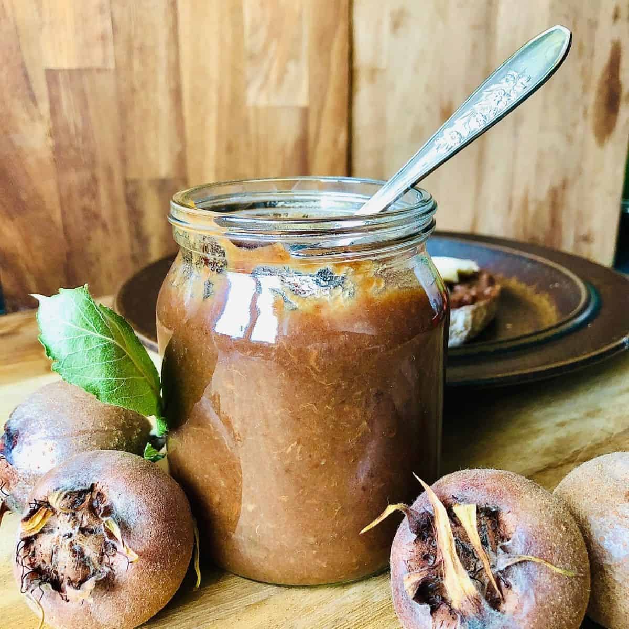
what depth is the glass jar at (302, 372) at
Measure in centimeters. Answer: 25.7 cm.
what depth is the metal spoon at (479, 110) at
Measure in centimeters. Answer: 28.0 cm.
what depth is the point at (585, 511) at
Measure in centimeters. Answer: 25.8 cm.
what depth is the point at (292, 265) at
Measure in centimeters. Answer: 25.8 cm.
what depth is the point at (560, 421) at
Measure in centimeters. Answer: 36.0 cm.
